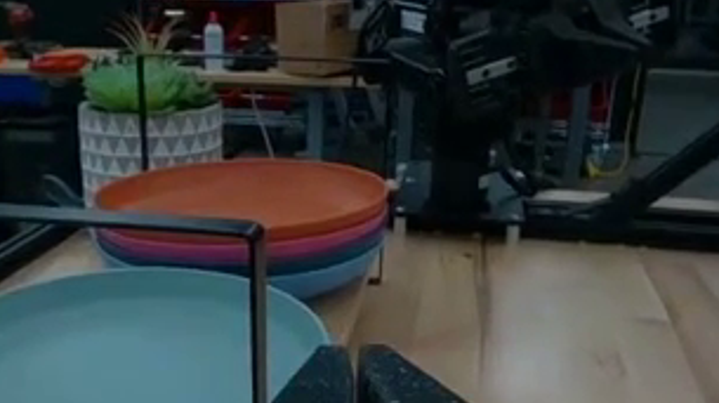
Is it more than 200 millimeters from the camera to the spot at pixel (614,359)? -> yes
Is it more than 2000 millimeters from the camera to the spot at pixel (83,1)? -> yes
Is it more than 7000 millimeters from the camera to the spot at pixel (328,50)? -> no
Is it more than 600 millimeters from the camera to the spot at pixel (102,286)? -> no
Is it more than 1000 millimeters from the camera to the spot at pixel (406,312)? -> no
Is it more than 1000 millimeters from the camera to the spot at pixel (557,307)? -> no
